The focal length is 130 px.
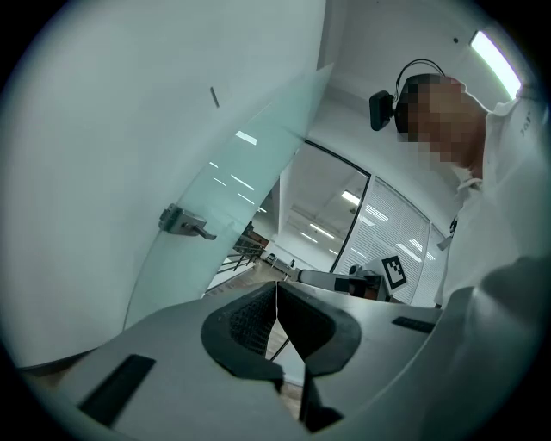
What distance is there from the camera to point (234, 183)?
21.27 inches

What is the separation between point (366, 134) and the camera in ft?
4.358

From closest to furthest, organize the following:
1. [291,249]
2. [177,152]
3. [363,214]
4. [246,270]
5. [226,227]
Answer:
[177,152]
[226,227]
[363,214]
[246,270]
[291,249]

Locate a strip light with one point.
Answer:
(495, 61)

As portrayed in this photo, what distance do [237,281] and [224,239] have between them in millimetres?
2508

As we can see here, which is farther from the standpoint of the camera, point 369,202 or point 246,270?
point 246,270

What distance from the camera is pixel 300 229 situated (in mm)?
5883

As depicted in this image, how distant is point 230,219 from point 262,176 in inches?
13.53

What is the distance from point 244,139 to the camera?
41.6 cm

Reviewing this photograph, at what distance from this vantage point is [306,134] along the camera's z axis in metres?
1.241

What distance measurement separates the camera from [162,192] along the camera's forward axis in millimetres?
374

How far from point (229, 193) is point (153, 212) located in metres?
0.313

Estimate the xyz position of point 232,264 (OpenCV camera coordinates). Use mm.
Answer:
(-1018, 1063, 2887)

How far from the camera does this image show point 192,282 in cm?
68.5

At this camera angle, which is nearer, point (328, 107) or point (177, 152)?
point (177, 152)

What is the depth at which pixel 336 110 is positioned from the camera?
1413mm

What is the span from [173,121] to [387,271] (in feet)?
2.070

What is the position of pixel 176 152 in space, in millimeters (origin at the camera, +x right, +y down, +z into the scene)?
(-332, -229, 348)
